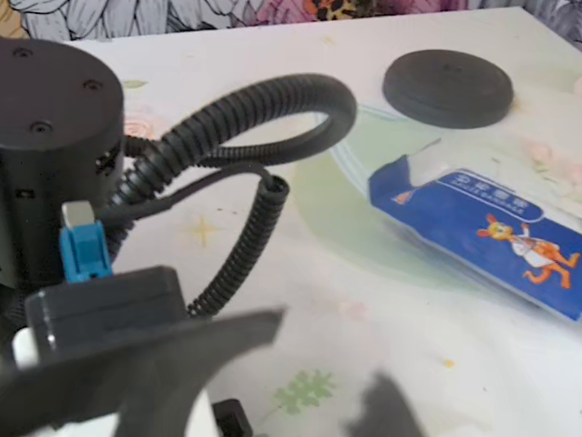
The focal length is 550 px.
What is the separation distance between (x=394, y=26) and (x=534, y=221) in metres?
0.363

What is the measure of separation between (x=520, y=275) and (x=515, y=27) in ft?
1.378

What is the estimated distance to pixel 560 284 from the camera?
333 millimetres

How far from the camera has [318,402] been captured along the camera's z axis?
285 millimetres

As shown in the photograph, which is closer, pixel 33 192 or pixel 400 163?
pixel 33 192

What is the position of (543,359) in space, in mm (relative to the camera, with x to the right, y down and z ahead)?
(141, 77, 323)

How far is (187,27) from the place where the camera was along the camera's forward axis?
0.671 metres

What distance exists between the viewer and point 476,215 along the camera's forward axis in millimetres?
363

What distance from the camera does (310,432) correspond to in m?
0.271

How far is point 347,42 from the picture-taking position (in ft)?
2.065

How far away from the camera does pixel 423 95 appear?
1.720ft

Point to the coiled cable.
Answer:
(246,253)

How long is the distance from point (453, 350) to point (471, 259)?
5.4 centimetres

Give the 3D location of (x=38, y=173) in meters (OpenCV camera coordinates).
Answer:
(-0.080, -0.012, 0.168)

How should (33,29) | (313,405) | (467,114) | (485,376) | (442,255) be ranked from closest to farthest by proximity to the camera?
(313,405) < (485,376) < (442,255) < (467,114) < (33,29)

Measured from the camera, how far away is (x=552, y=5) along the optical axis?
0.730m

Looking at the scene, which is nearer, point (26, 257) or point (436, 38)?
point (26, 257)

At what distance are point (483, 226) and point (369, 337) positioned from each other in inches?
3.85
